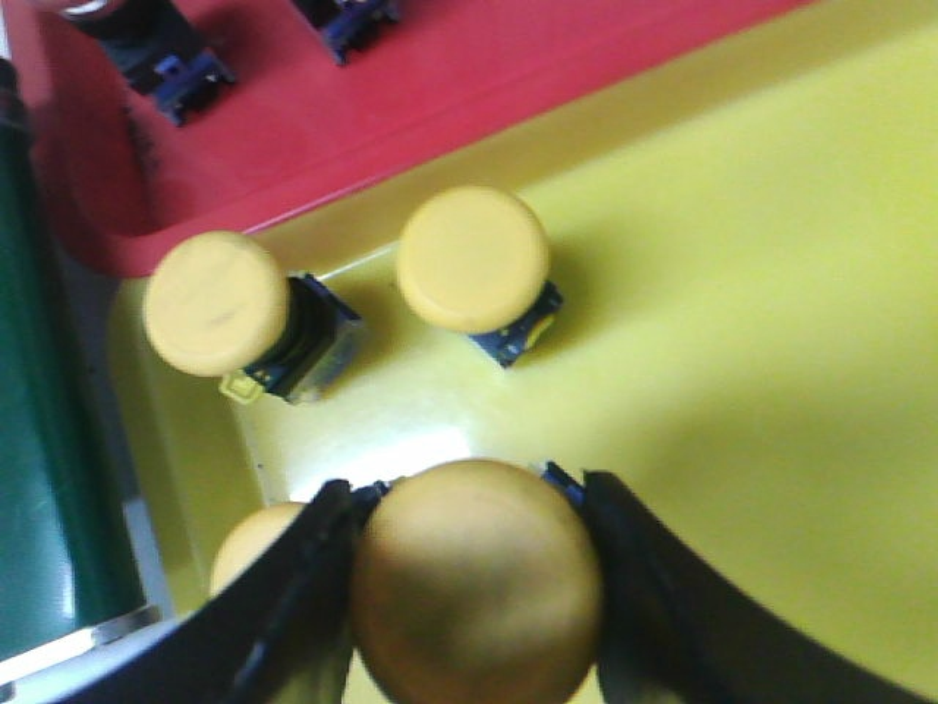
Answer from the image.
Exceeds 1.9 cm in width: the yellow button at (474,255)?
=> yes
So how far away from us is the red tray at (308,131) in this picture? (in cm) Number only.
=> 27.4
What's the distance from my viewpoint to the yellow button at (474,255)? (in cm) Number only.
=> 17.7
